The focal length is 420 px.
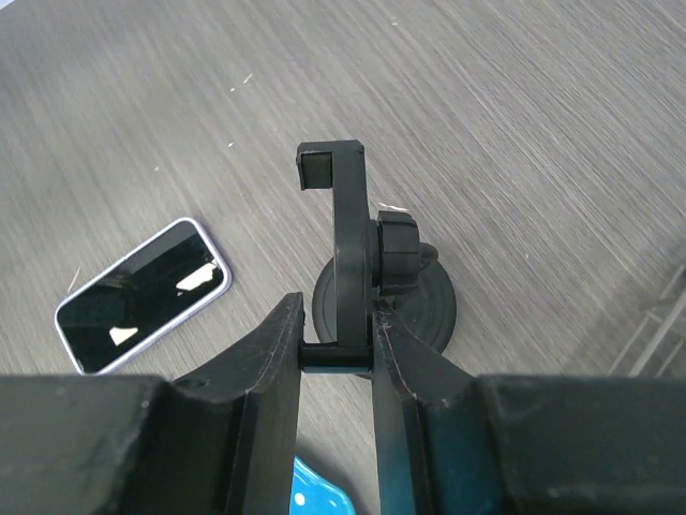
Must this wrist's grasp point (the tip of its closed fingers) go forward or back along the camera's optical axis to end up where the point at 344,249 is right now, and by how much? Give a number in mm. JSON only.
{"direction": "back", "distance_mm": 20}

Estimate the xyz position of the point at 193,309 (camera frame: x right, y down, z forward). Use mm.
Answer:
(-124, 43, 344)

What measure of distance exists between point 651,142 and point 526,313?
17.2 centimetres

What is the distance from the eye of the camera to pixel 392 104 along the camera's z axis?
366 millimetres

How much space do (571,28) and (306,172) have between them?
1.125ft

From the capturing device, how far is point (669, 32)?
0.346 metres

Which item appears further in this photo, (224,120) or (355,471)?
(224,120)

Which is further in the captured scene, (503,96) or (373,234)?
(503,96)

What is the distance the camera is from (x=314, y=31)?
39.0 cm

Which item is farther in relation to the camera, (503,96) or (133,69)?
(133,69)

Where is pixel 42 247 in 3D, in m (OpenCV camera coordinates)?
(-0.280, -0.009, 0.384)

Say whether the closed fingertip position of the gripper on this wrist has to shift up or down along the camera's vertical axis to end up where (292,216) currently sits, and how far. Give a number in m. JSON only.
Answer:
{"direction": "up", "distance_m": 0.053}

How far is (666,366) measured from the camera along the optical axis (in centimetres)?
30.2

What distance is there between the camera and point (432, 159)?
1.157ft

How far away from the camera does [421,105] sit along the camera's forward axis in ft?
1.190

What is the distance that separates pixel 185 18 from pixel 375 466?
442 mm

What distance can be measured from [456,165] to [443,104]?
5.7cm

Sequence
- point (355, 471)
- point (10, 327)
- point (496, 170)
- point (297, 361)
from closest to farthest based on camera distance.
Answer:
point (297, 361) → point (355, 471) → point (496, 170) → point (10, 327)

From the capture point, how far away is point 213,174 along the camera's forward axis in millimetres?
376

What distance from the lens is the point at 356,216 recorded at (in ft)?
0.437

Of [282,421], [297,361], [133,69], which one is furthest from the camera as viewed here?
[133,69]

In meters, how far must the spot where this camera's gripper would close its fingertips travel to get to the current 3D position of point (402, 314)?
0.179

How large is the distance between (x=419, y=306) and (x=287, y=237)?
0.405ft

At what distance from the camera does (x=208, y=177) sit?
14.79 inches

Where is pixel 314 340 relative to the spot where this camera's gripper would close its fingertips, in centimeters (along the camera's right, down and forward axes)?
(-2.1, 4.8, 18.4)

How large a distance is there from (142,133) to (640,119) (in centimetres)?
43.4

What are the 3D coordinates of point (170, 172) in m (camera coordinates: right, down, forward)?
(-0.159, -0.077, 0.382)
